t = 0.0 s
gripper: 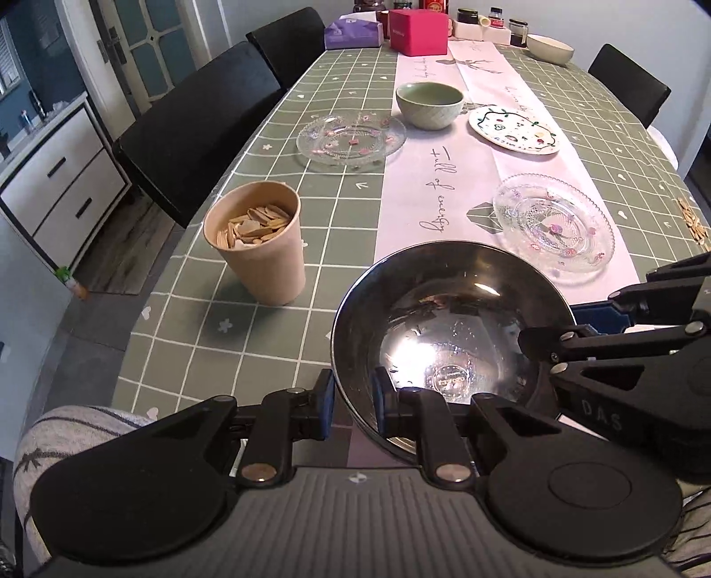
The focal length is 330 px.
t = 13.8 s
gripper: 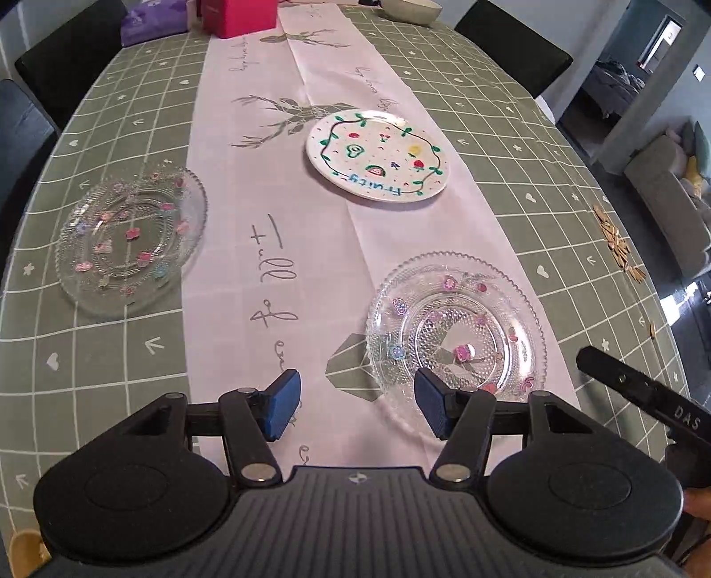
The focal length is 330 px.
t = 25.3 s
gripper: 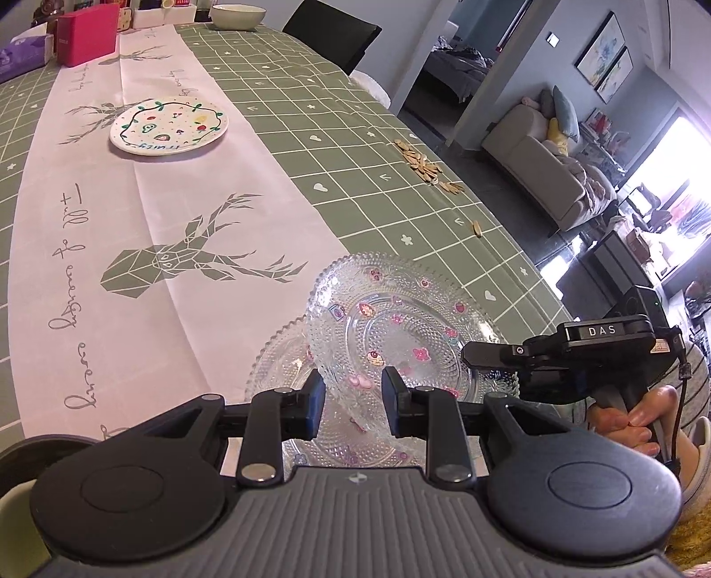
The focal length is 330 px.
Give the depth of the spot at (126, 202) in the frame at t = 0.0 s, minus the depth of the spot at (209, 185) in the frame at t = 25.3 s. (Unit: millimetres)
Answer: 1328
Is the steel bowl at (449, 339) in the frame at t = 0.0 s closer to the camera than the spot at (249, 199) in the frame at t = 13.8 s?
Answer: yes
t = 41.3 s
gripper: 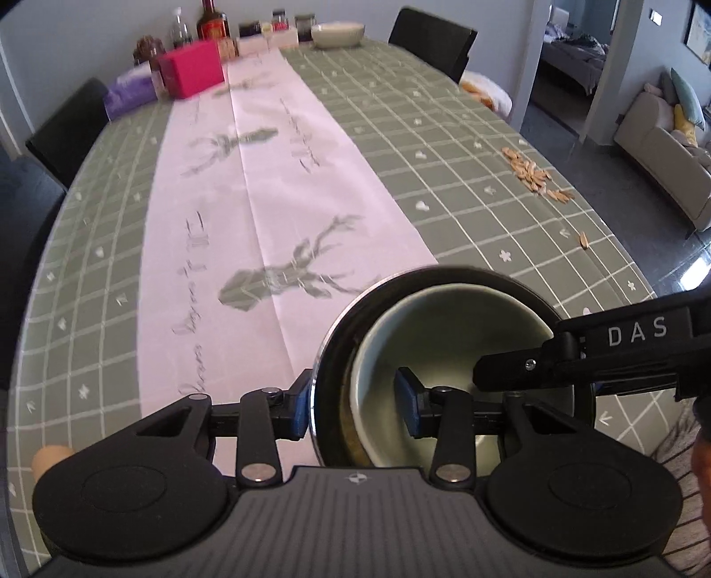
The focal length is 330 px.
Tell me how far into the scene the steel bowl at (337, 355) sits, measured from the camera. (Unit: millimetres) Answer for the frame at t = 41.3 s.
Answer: 128
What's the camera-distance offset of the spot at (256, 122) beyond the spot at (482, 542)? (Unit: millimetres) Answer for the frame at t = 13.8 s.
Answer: 273
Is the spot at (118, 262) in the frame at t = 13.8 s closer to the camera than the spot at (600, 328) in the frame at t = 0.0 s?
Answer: no
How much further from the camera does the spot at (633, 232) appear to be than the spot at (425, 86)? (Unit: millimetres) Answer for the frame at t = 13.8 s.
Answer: 1170
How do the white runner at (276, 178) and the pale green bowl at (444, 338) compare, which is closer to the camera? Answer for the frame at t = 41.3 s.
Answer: pale green bowl
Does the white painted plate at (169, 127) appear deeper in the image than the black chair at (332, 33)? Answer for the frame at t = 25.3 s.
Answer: no
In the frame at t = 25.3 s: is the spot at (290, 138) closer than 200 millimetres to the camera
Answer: no
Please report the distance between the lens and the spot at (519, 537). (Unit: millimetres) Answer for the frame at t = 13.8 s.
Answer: 40
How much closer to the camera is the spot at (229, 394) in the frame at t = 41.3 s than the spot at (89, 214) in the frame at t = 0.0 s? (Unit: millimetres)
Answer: 1054
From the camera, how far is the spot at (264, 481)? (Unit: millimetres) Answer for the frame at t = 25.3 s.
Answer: 57
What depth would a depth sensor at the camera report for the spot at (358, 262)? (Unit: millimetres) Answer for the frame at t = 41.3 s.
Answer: 304
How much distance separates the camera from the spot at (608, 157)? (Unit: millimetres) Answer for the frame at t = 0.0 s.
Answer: 387
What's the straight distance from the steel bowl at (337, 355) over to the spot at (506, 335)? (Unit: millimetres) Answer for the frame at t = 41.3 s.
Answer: 79
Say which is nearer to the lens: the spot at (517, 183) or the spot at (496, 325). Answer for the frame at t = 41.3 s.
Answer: spot at (496, 325)
